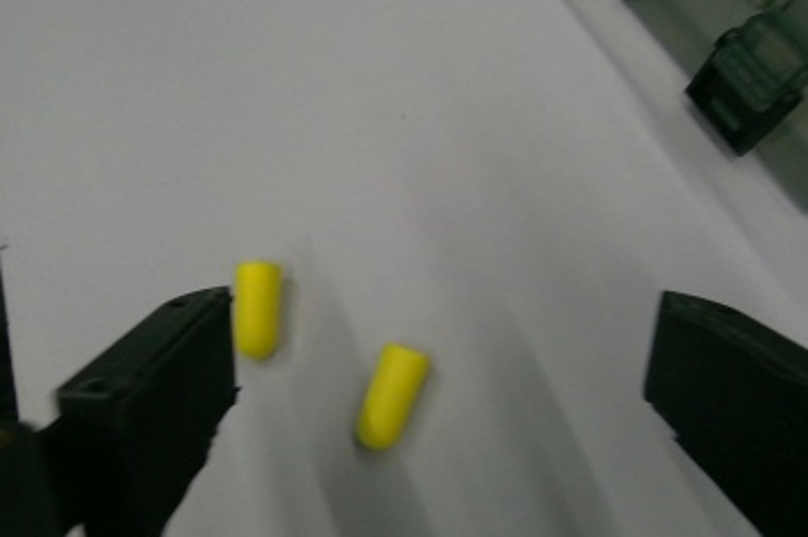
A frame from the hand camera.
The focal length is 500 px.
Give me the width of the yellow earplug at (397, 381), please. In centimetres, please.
about 1.1 cm
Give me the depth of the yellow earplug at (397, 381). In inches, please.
about 4.8 in
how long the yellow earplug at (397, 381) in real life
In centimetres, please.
about 2.5 cm
